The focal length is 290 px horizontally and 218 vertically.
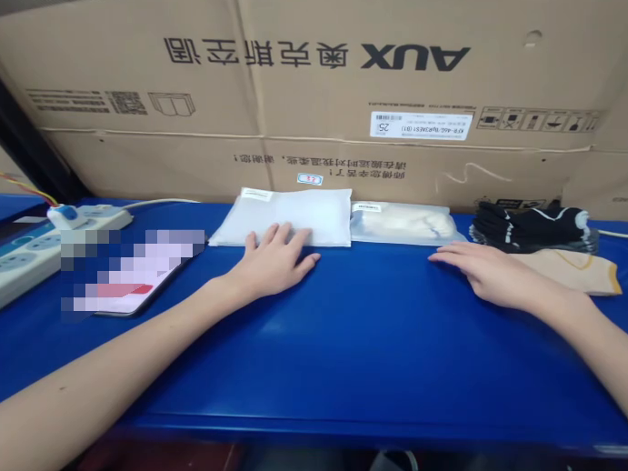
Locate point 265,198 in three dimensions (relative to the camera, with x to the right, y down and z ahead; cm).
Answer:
(-8.0, -8.4, 50.9)

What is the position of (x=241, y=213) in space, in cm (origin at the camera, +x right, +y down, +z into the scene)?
(-11.7, -5.0, 50.8)

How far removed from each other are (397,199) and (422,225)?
9.4 centimetres

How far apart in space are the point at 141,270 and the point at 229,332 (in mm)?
321

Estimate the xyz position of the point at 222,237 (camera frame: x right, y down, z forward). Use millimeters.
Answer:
(-135, 1, 473)

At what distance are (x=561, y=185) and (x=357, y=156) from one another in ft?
1.210

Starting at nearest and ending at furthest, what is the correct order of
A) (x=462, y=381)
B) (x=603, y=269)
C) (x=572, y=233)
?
(x=462, y=381) → (x=603, y=269) → (x=572, y=233)

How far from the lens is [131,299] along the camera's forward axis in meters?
0.385

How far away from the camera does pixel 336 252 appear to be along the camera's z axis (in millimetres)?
432

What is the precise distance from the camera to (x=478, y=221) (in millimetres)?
414

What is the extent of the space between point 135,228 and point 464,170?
1.883 ft

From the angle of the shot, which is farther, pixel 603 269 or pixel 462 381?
pixel 603 269

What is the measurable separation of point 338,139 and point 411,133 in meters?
0.112

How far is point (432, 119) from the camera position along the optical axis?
373 mm

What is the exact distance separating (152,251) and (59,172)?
25.8 centimetres

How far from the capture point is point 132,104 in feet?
1.475

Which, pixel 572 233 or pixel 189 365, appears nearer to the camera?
pixel 189 365

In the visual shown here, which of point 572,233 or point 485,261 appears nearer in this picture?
point 485,261

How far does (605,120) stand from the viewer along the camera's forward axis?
34.5cm

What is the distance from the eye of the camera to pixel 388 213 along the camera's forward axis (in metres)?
0.468

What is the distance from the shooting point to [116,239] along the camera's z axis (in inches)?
21.12

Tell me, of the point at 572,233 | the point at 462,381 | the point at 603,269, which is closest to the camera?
the point at 462,381

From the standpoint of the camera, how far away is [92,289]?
38.6 cm
